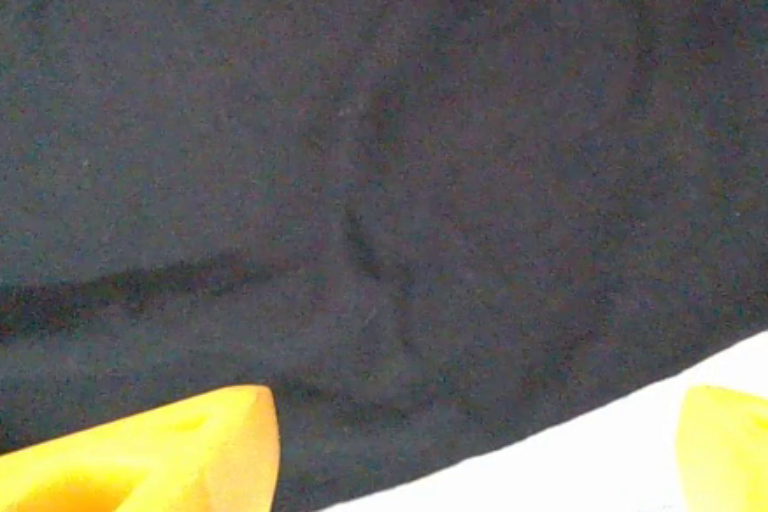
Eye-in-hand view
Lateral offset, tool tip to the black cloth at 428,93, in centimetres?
1.1 left

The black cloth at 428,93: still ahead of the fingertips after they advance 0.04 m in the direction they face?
Yes

